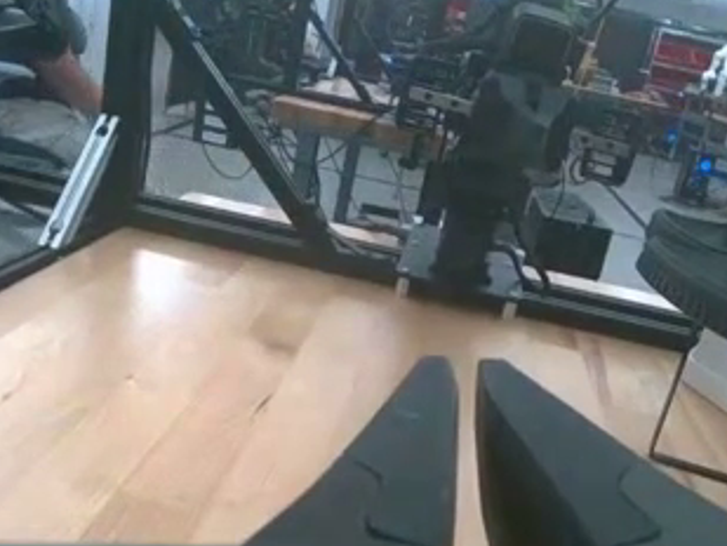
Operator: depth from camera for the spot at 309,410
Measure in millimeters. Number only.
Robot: 509
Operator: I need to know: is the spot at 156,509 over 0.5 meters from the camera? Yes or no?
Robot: No.
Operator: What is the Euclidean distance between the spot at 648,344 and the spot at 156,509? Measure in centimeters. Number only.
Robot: 52
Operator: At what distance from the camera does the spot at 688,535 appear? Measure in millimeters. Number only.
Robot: 62
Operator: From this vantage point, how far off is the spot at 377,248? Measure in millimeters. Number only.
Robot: 797
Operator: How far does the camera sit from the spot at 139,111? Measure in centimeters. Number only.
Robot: 77
